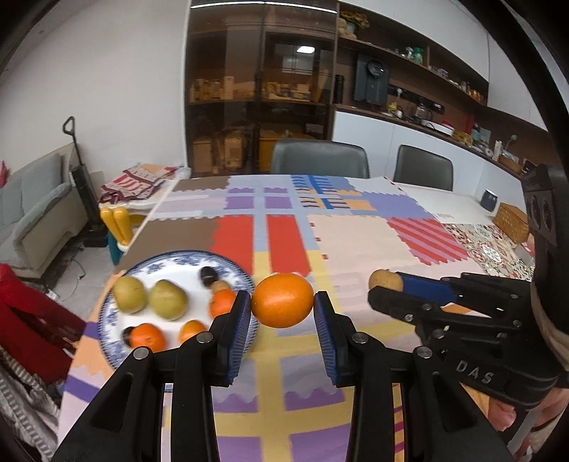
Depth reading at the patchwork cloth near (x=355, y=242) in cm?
around 39.4 centimetres

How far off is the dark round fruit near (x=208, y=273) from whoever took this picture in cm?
around 27.3 centimetres

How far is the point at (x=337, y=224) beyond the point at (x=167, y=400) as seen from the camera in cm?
around 29.1 centimetres

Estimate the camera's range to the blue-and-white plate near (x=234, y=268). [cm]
around 30.1 centimetres

